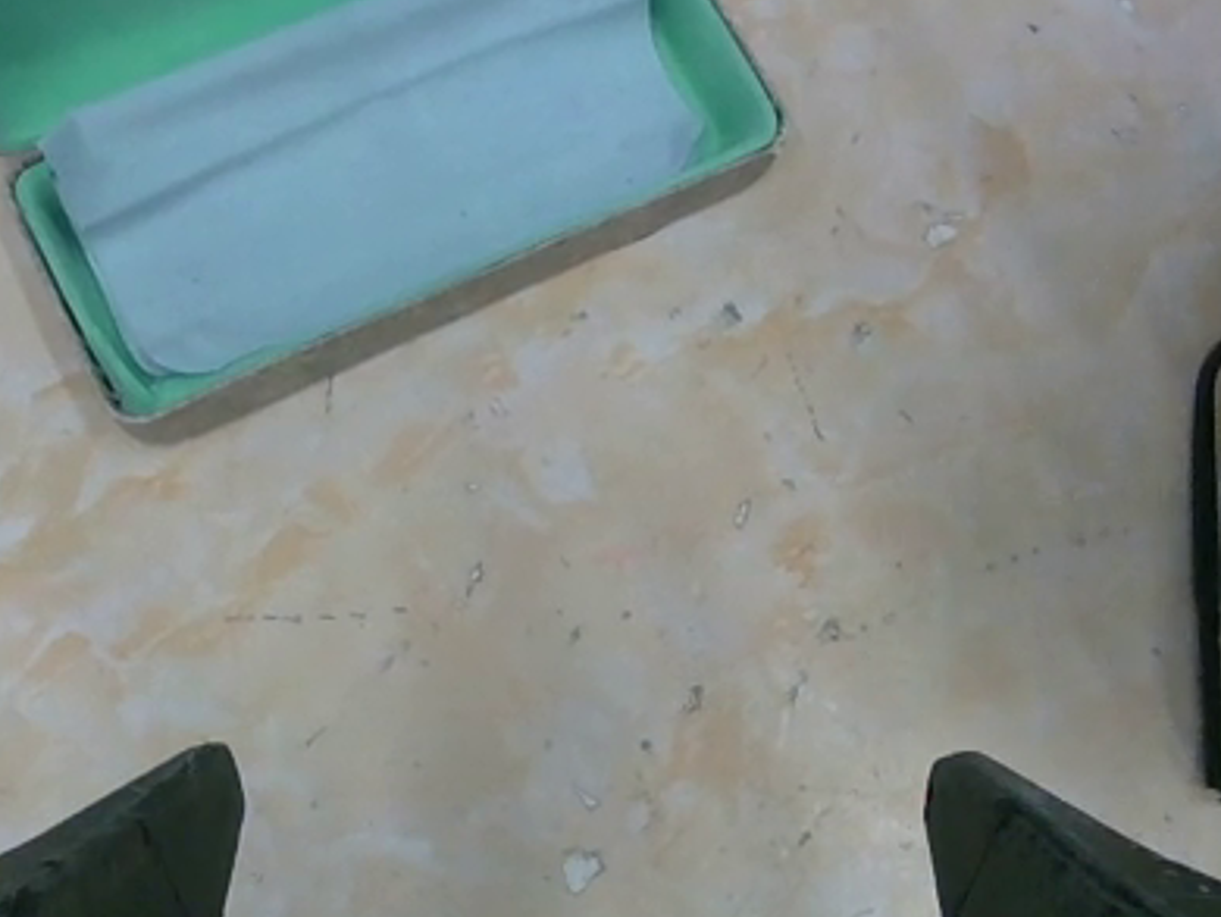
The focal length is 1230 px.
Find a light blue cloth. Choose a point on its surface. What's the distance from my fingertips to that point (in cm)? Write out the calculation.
Where the fingertips would meet: pixel (583, 785), depth ≈ 14.9 cm
Light blue cloth: pixel (367, 154), depth ≈ 27.0 cm
Ahead = object depth - fingertip depth = 27.0 - 14.9 = 12.1 cm
Right of the fingertips ≈ -4.7 cm
Down from the fingertips ≈ -12.4 cm
Total distance = √(ahead² + right² + down²) = √(12.1² + (-4.7)² + (-12.4)²) = 18.0 cm
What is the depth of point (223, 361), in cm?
25.5
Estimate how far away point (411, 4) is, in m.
0.260
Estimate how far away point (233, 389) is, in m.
0.266
